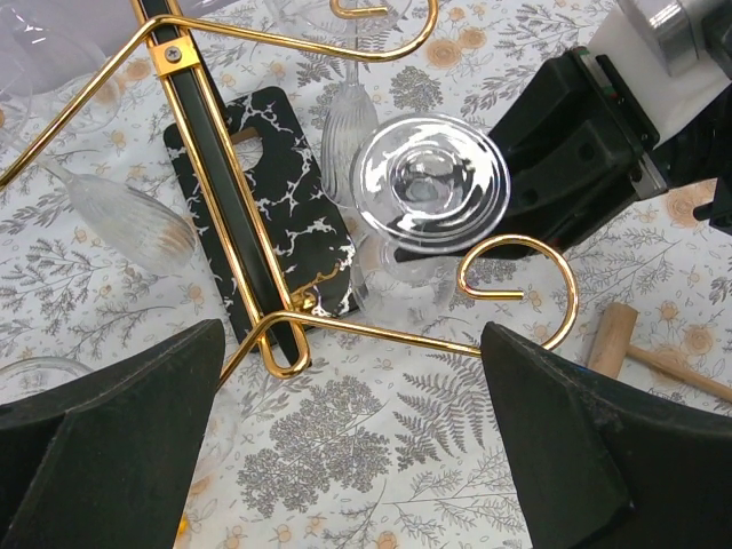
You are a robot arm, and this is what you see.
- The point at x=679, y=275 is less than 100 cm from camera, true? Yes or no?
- yes
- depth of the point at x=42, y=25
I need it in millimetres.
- 466 mm
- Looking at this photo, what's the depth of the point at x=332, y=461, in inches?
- 16.5 in
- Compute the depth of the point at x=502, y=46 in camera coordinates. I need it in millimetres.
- 519 mm
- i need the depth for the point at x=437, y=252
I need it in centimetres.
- 18.9 cm
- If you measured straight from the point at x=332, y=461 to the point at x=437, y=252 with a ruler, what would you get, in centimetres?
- 29.8 cm
